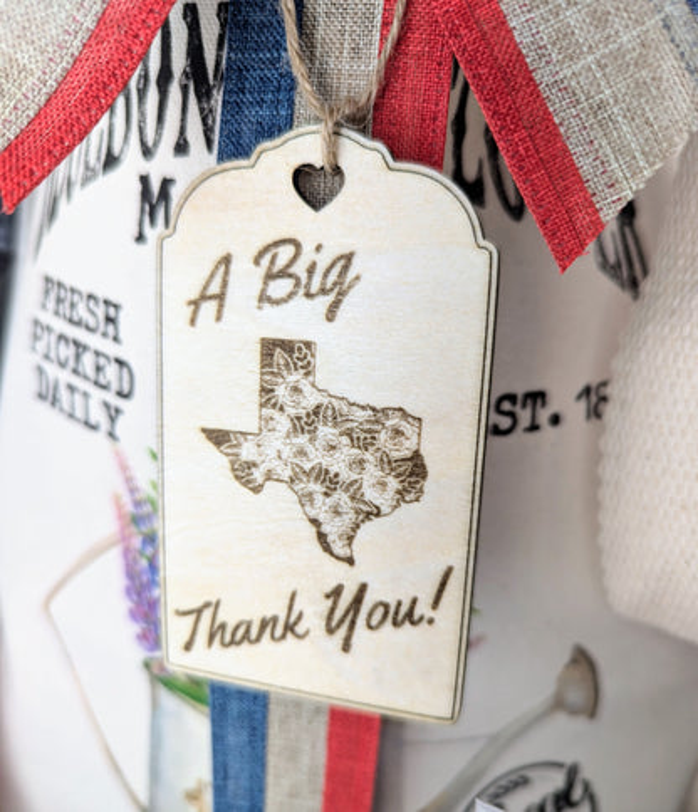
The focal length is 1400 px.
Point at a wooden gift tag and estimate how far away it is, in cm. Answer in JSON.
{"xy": [326, 426], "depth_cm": 22.1}
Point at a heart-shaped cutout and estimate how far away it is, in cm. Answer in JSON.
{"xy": [317, 185], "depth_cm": 21.7}
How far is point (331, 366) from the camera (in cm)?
21.9
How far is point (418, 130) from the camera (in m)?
0.218
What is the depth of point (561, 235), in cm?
21.0
